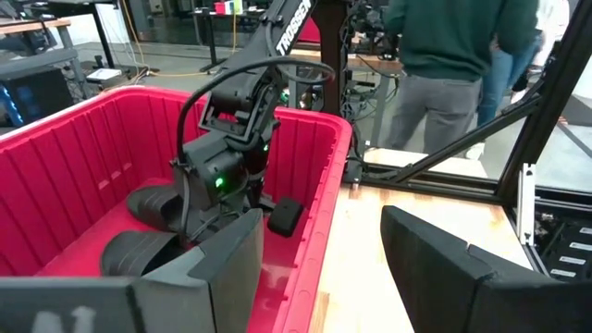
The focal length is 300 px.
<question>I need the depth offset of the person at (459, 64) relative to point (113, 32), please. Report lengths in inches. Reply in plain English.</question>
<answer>Estimated -138.8in.</answer>
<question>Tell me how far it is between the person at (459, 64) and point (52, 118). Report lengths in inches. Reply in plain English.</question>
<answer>~49.0in</answer>
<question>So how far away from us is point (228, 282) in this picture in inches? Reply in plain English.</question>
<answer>2.6in, roughly.</answer>
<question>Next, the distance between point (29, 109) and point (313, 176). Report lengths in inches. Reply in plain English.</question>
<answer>approx 118.1in</answer>
